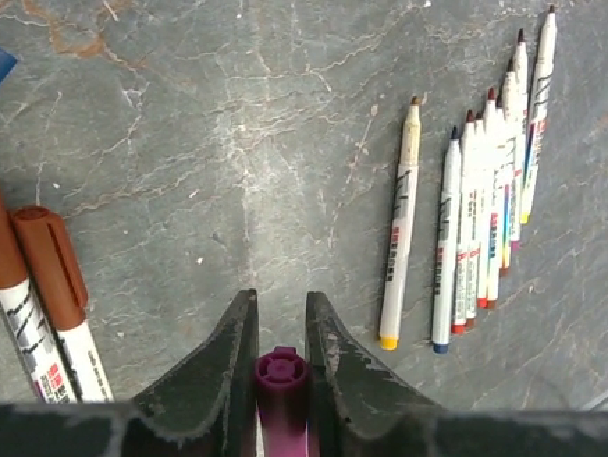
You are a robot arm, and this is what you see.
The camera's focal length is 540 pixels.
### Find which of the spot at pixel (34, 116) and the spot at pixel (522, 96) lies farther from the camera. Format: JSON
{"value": "spot at pixel (522, 96)"}

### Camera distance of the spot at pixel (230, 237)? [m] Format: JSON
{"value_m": 0.222}

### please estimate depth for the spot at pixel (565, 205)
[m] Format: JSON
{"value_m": 0.408}

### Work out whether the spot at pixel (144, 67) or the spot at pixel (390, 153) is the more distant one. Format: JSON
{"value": "spot at pixel (390, 153)"}

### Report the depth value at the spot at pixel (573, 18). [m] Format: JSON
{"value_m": 0.355}

